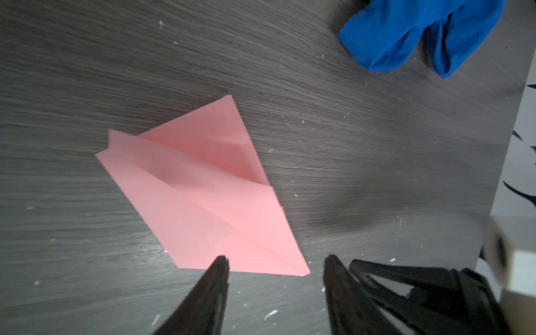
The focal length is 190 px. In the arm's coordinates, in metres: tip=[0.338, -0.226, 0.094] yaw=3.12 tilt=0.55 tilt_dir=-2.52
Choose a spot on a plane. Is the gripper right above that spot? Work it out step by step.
Plane: at (203, 197)
Going straight down, the gripper lands at: (231, 209)
Gap right in the image ≈ -0.023 m
Gap up in the image ≈ 0.014 m
Image right, in the arm's axes = (cos(yaw), sin(yaw)) = (cos(3.12), sin(3.12)) = (-1.000, 0.022)
Image up, in the arm's axes = (-sin(yaw), cos(yaw)) = (-0.022, -1.000)
Move = gap right × image right + gap up × image up = -0.023 × (-1.000, 0.022) + 0.014 × (-0.022, -1.000) = (0.023, -0.015) m
Target = tip + move = (0.338, -0.226) + (0.023, -0.015) = (0.361, -0.241) m
Length of the move = √(0.023² + (-0.015)²) = 0.027 m
Lined up (within 0.02 m)? 0.027 ≥ 0.02, so no
